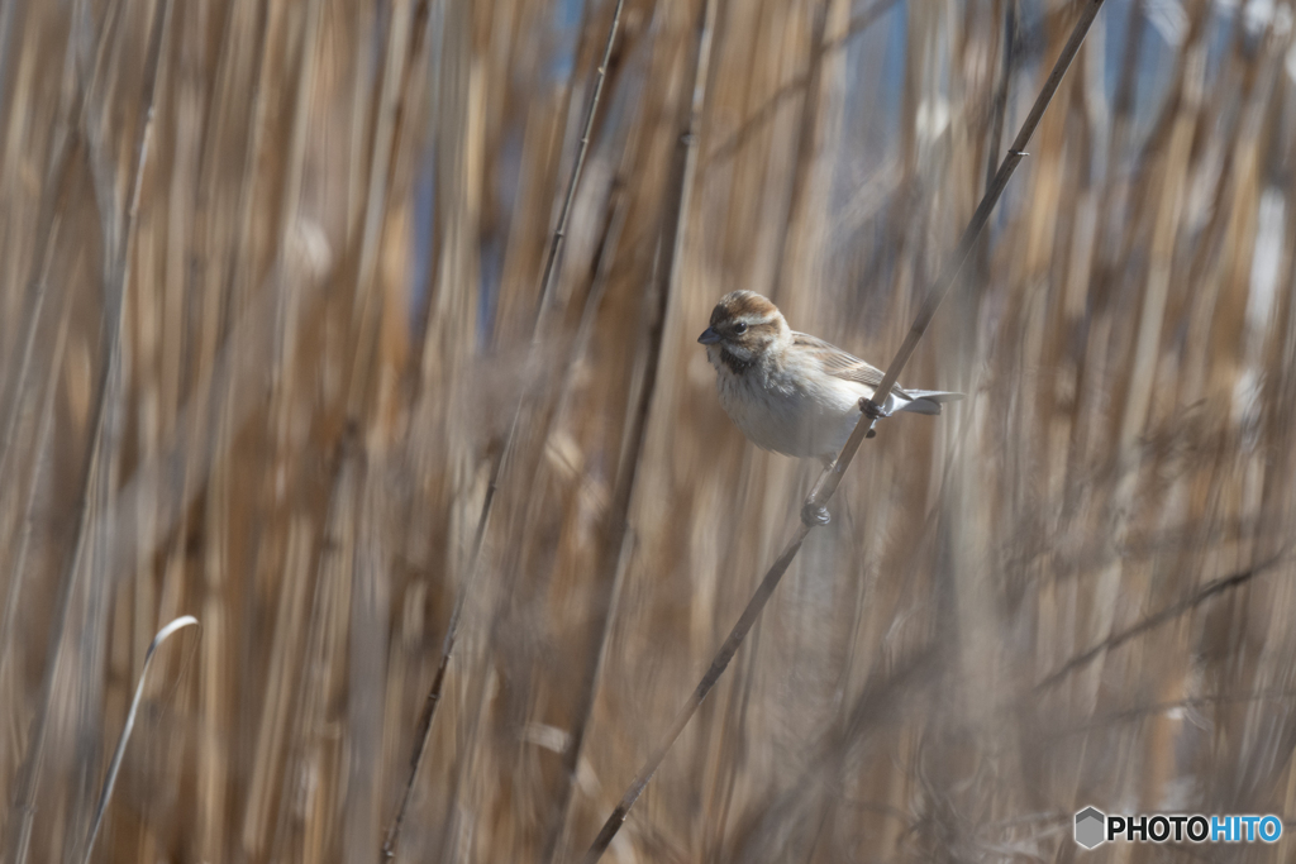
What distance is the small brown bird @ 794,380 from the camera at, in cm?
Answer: The depth is 70.5 cm.
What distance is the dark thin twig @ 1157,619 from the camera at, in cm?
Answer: The depth is 59.2 cm.
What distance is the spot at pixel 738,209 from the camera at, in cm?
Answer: The depth is 72.0 cm.
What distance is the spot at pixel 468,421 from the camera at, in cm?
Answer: The depth is 65.0 cm.
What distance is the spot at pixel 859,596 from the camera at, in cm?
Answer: The depth is 63.2 cm.
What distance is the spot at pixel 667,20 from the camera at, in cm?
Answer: The depth is 69.0 cm.
